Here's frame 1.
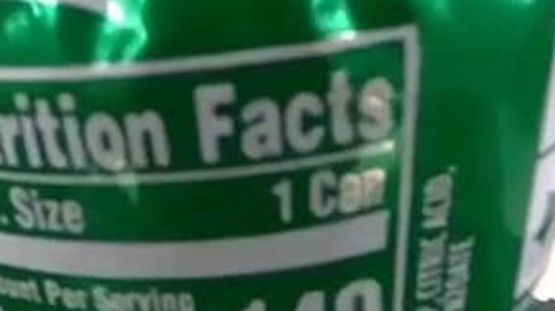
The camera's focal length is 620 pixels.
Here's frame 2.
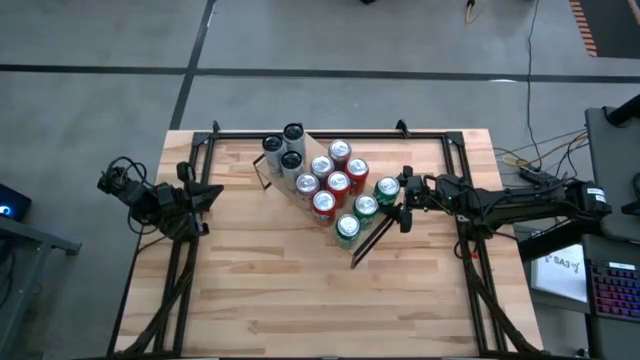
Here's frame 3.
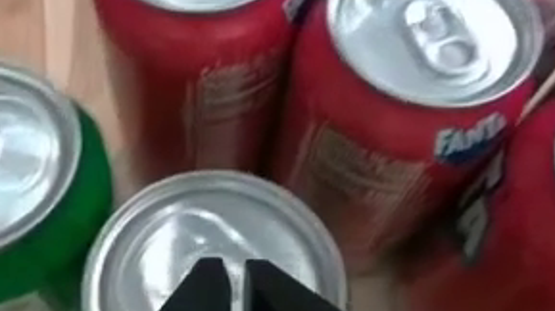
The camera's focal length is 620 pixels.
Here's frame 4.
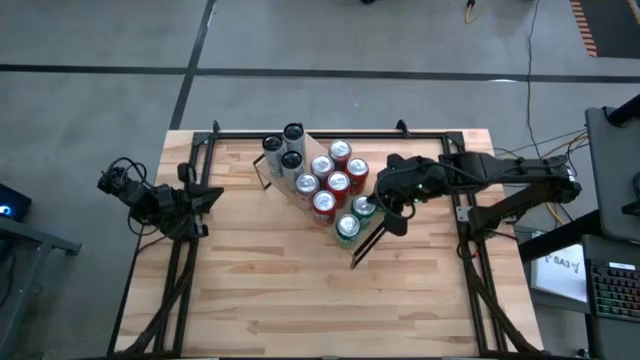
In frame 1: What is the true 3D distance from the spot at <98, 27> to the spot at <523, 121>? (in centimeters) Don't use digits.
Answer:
three centimetres
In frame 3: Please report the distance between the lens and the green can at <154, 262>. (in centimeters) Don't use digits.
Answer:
thirteen centimetres
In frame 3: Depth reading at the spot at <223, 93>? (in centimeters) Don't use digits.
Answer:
nineteen centimetres
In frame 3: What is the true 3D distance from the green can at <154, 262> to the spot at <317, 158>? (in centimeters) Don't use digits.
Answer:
seven centimetres
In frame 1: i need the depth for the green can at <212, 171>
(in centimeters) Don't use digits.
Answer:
five centimetres
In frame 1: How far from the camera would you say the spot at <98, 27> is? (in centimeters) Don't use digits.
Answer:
four centimetres
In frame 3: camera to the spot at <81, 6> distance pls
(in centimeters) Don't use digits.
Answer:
forty-nine centimetres
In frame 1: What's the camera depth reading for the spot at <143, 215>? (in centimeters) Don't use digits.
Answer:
five centimetres
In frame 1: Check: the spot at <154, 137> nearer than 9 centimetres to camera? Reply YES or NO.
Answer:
YES
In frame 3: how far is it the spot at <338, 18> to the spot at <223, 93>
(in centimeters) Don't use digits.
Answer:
four centimetres
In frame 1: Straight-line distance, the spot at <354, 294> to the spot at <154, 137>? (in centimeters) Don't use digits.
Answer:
two centimetres
